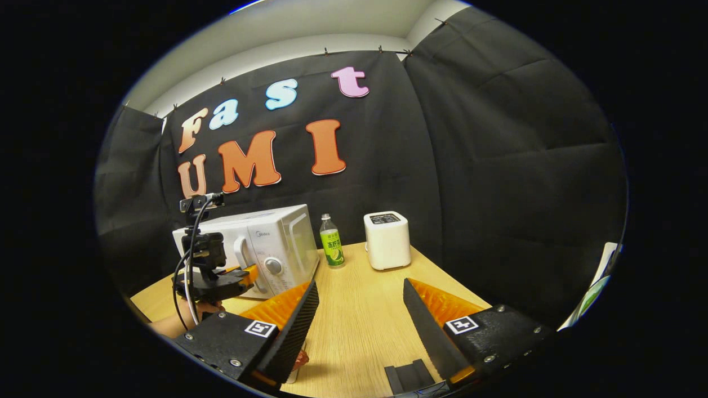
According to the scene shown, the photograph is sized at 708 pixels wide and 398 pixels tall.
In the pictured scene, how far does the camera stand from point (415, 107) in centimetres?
80.9

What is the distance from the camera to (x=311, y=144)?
31.34 inches

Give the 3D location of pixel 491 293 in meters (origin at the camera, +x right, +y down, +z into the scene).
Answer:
(0.643, 0.494, 0.532)

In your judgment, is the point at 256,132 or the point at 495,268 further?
the point at 256,132

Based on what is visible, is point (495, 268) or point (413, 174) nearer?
point (495, 268)

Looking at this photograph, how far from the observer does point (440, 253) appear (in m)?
0.866

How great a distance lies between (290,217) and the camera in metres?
0.439

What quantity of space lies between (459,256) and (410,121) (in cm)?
80.9

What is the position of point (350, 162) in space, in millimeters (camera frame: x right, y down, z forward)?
(-16, -190, 819)

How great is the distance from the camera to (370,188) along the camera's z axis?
0.836 meters

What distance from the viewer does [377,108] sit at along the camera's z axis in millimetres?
800

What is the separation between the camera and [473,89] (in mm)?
517

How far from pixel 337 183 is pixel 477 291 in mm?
930

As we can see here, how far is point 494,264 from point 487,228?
0.644ft

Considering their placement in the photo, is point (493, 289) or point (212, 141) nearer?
point (493, 289)

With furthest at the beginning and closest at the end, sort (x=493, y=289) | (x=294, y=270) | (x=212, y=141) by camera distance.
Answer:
(x=212, y=141)
(x=493, y=289)
(x=294, y=270)

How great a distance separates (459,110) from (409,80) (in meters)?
0.396

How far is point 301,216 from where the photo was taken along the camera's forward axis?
1.773 feet

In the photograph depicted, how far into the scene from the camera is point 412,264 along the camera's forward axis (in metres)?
0.516

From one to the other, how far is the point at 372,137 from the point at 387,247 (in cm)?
59.3

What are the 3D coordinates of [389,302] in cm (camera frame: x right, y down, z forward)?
(8.2, 27.3, 34.9)

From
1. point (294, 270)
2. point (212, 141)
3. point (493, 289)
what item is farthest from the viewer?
point (212, 141)

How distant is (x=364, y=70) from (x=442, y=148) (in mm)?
677
